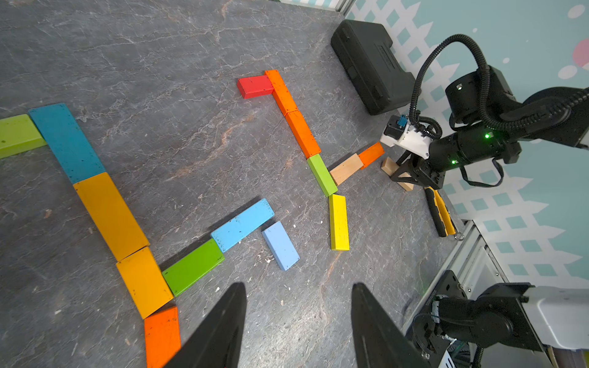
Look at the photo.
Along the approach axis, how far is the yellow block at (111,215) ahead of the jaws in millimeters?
116 mm.
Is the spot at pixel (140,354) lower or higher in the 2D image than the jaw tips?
Lower.
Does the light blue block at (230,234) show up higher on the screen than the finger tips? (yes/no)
Yes.
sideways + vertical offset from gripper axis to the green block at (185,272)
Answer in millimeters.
Left 126 mm, down 105 mm.
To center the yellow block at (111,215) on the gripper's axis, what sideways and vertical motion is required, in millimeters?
Left 197 mm, down 44 mm.
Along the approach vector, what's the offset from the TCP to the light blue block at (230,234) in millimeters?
145 mm.
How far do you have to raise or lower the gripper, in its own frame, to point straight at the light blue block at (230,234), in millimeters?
Down 93 mm.
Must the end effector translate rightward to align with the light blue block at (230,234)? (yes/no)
No.
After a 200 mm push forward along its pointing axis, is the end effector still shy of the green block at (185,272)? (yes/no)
No.
